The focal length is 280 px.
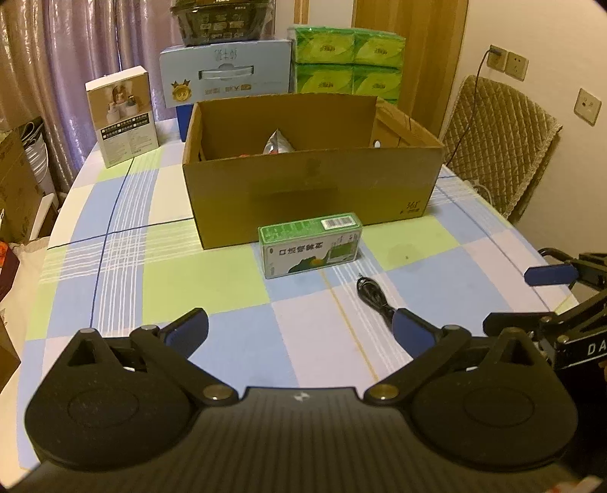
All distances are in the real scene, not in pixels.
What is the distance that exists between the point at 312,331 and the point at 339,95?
15.70 inches

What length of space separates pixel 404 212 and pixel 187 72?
49.1cm

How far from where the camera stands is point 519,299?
1.006 feet

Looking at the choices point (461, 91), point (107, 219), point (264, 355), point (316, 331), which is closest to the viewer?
point (264, 355)

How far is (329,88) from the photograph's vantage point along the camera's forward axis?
1.850 ft

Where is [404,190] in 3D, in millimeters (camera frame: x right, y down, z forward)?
(143, -72, 371)

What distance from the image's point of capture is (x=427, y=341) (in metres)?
0.095

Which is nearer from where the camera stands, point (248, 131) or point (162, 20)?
point (248, 131)

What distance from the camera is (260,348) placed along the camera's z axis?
26.2 centimetres

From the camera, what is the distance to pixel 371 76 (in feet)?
1.842

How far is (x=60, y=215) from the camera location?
15.00 inches

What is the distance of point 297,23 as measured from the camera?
0.912 meters

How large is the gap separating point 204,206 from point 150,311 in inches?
5.35

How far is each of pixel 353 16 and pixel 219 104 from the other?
56.7cm

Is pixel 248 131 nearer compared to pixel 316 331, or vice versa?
pixel 316 331

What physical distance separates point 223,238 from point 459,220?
1.238 feet

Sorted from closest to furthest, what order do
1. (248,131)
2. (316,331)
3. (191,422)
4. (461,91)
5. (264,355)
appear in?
(191,422) < (264,355) < (316,331) < (248,131) < (461,91)

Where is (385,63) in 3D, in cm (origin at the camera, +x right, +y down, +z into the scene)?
(19.7, -41.8, 54.4)

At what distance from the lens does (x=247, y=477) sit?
0.117 feet

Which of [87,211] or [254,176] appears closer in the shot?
[254,176]

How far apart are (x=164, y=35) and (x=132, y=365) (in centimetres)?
155.7

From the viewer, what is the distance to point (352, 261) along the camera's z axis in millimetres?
352

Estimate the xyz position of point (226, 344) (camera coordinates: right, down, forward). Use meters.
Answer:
(-0.074, 0.102, 0.262)
